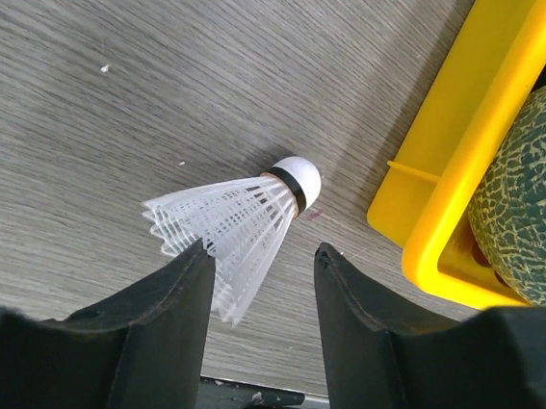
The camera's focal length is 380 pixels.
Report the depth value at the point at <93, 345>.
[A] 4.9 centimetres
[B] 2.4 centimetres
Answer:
A
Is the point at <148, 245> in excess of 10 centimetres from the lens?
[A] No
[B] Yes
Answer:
B
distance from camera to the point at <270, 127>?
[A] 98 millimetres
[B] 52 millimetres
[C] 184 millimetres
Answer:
C
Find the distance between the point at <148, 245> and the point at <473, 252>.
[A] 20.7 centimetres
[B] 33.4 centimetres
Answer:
A
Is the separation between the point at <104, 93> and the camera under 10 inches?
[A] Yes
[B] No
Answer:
A
